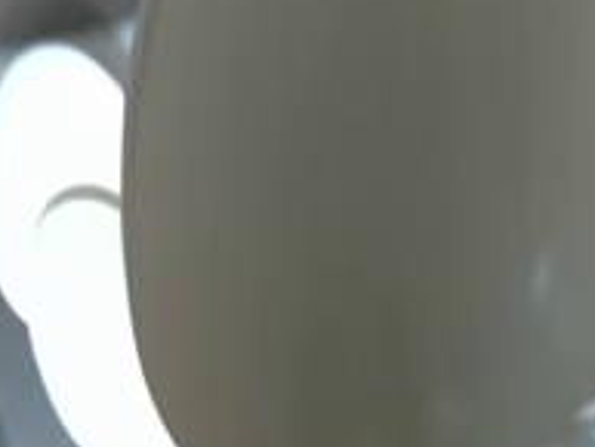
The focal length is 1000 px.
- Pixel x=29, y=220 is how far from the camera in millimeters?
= 216
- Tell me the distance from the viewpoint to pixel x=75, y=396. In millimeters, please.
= 222
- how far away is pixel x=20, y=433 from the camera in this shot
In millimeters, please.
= 225
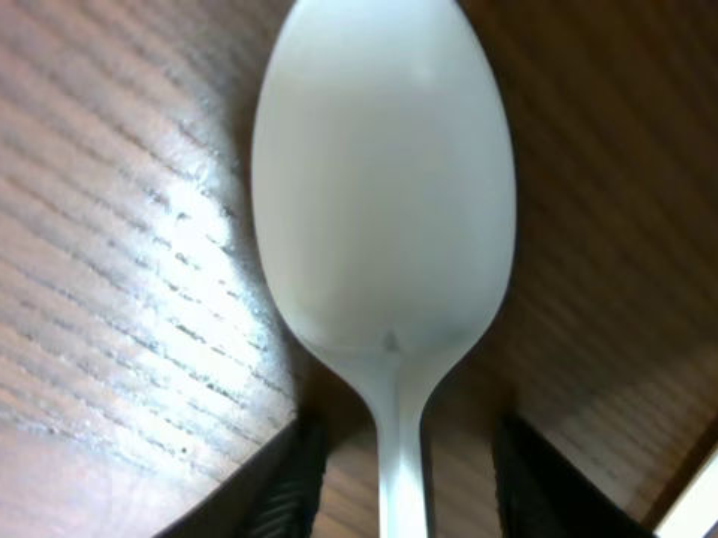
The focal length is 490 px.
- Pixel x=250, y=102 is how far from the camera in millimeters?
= 66
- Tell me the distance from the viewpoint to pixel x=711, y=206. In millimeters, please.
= 69
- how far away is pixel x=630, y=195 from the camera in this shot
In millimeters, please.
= 69
